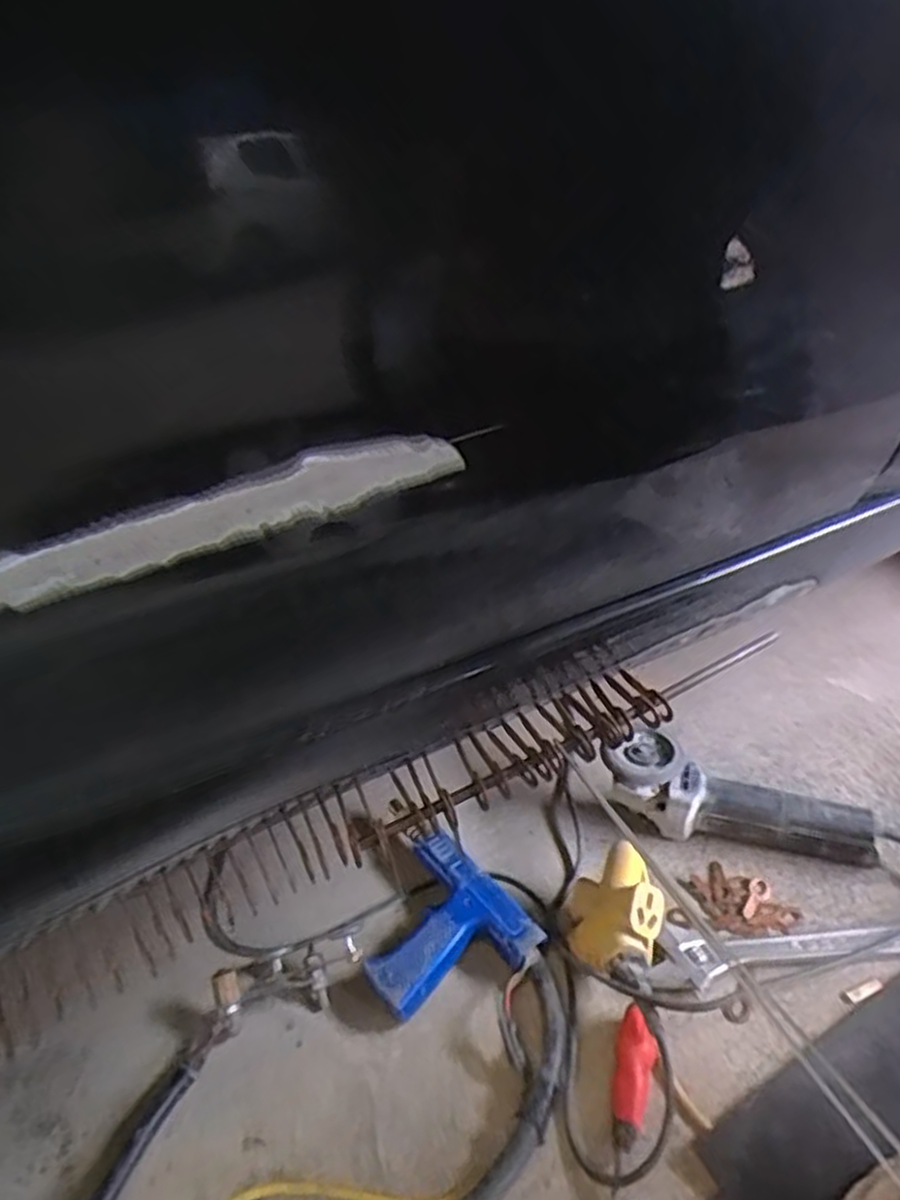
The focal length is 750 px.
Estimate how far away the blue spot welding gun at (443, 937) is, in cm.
73.2
